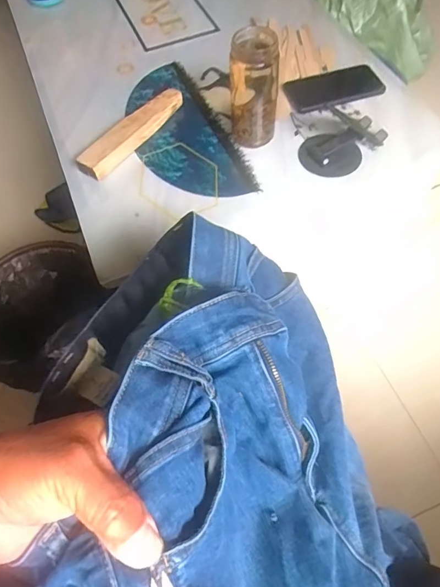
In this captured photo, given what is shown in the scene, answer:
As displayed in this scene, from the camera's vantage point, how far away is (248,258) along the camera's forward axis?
396 millimetres

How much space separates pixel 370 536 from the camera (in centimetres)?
33.8

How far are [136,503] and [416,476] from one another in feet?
2.465

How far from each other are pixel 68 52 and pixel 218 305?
0.763m

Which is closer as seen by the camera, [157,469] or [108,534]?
[108,534]

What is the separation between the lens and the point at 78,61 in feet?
2.750

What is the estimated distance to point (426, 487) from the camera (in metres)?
0.802

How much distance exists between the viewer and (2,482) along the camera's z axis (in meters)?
0.226

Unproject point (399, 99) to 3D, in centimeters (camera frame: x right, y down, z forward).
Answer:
(29.7, -32.1, 72.4)

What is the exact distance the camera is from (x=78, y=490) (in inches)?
8.83

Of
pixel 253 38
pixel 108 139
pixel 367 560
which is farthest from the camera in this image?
pixel 108 139

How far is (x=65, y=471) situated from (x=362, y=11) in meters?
1.401

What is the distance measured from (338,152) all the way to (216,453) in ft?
1.741

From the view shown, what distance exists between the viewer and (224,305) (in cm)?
33.2

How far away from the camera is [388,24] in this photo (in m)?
1.204

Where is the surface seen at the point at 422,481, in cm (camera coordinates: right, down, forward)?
(37.7, 35.1, 80.9)

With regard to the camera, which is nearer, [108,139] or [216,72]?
[108,139]

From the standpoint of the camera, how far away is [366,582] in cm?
30.1

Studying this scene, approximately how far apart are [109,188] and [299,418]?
0.483 m

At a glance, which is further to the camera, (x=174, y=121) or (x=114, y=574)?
(x=174, y=121)

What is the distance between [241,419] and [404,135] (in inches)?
21.69

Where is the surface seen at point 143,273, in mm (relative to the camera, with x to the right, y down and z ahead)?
(-71, -19, 405)

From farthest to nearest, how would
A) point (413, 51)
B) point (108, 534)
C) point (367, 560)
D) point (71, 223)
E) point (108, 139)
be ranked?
point (413, 51) → point (71, 223) → point (108, 139) → point (367, 560) → point (108, 534)
